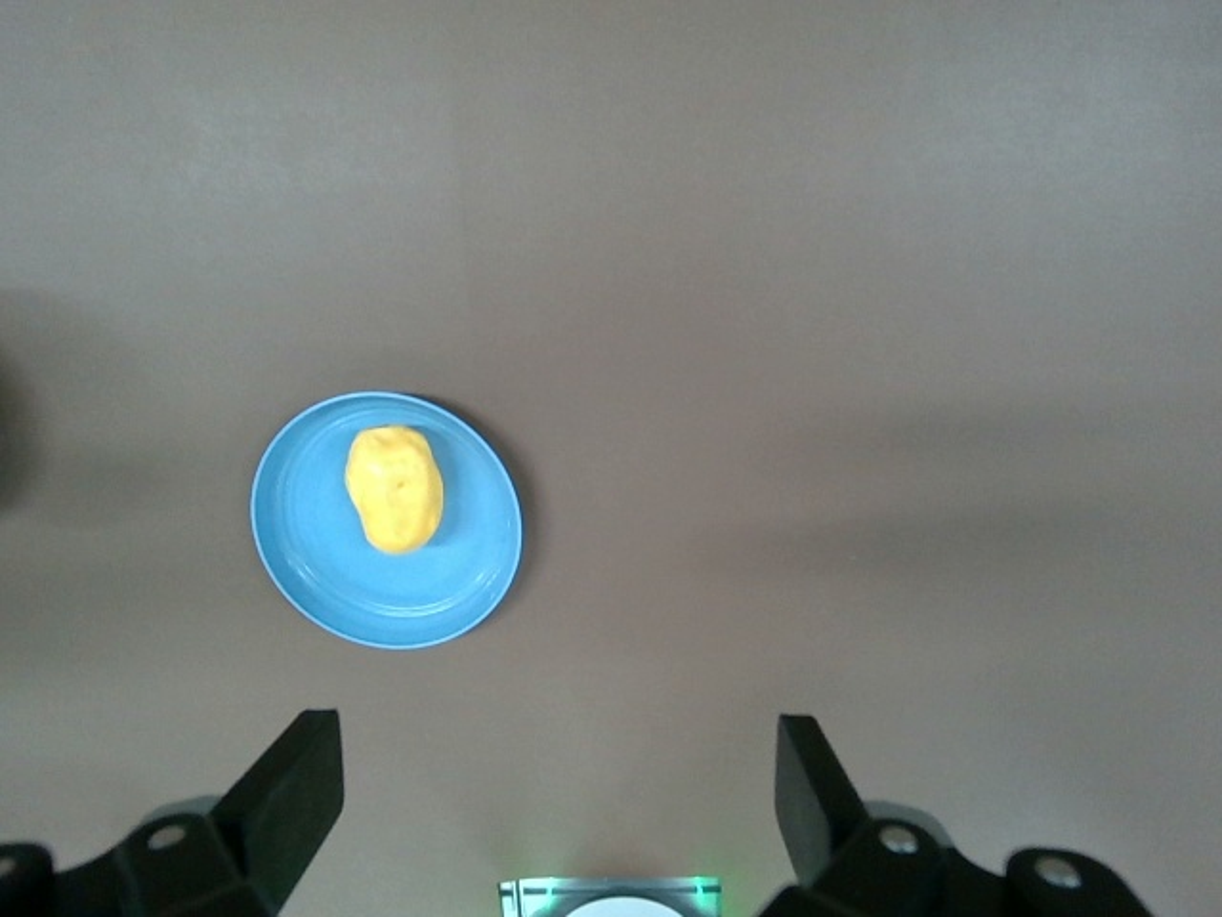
Input: If the blue plate at 413,600 and the yellow potato were each packed in a box cut exactly to size, which box would the blue plate at 413,600 go into, the smaller box or the bigger box?
Output: the bigger box
Input: Could the robot's hand less easily wrap fully around the blue plate at 413,600 than around the yellow potato?
Output: yes
Input: Would you need to add to the yellow potato's x-coordinate to reach the centre's x?
Output: yes
